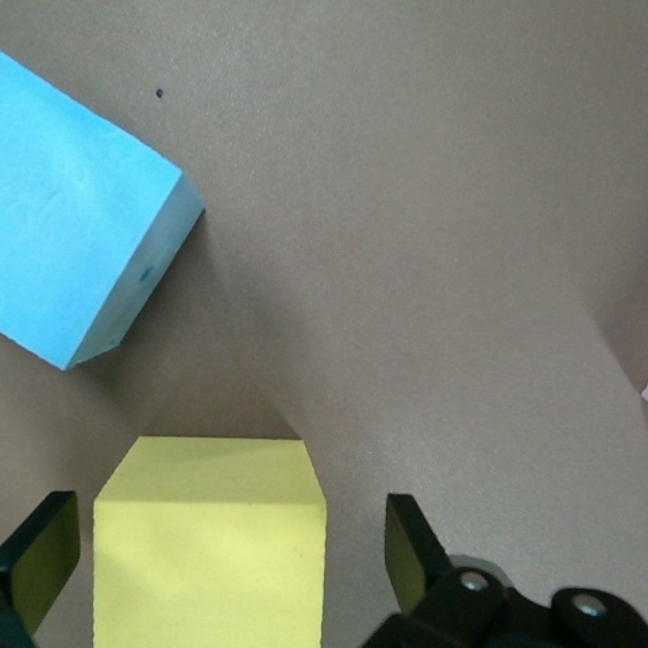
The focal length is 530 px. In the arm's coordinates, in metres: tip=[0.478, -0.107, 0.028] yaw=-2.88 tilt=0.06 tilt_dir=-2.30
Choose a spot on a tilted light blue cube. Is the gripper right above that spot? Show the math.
Tilted light blue cube: pixel (33, 223)
Going straight down, the gripper lands at: (231, 527)
Error right in the picture ≈ -0.047 m
Error up in the picture ≈ 0.092 m
Picture right, in the arm's axes = (cos(yaw), sin(yaw)) = (cos(-2.88), sin(-2.88)) = (-0.966, -0.259)
Picture up, in the arm's axes = (-sin(yaw), cos(yaw)) = (0.259, -0.966)
Move = error right * picture right + error up * picture up = -0.047 * (-0.966, -0.259) + 0.092 * (0.259, -0.966) = (0.069, -0.077) m
New position = tip + move = (0.478, -0.107) + (0.069, -0.077) = (0.547, -0.184) m
Length of the move = sqrt(0.069^2 + (-0.077)^2) = 0.103 m
Lined up (within 0.02 m)? 0.103 >= 0.02, so no
